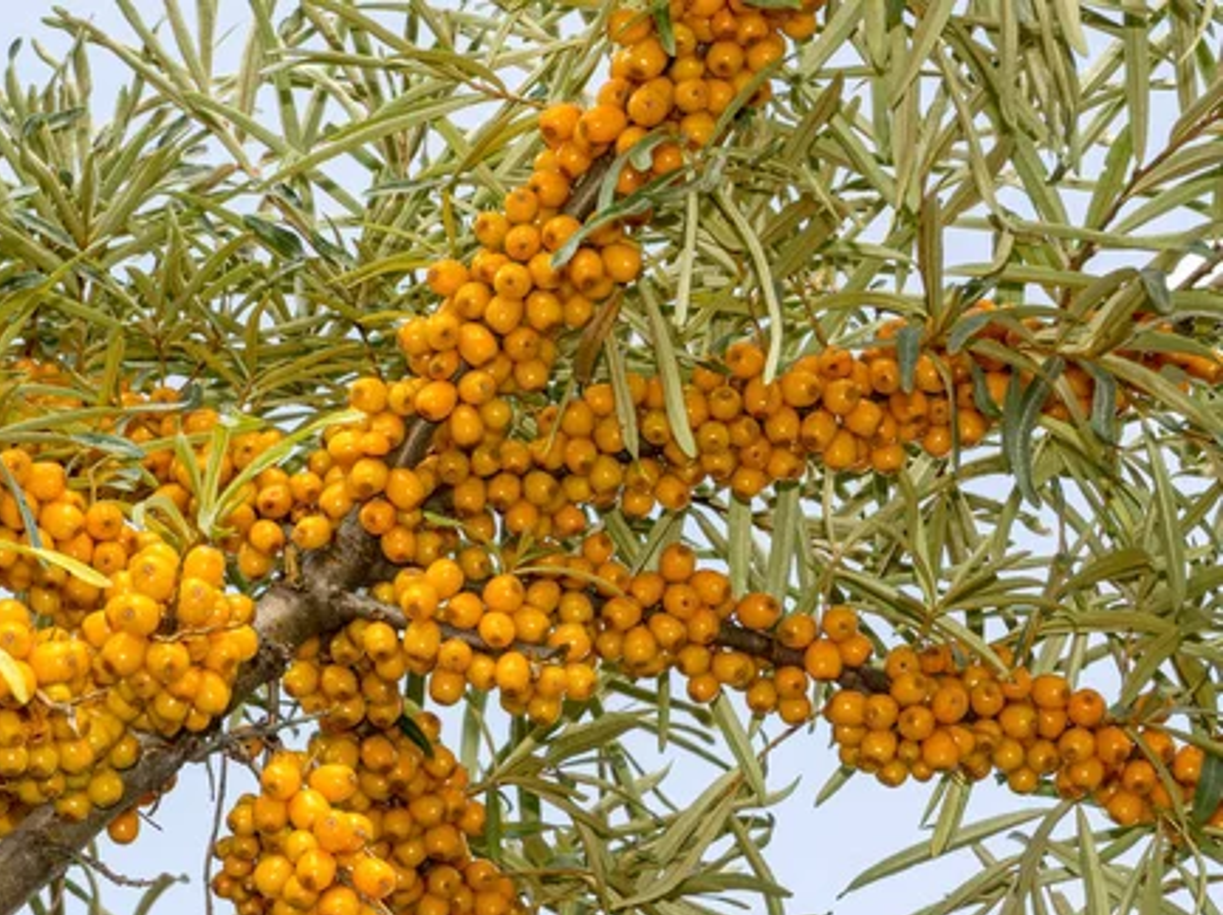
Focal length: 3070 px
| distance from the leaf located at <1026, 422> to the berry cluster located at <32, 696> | 8 inches |
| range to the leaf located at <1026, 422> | 24 inches |
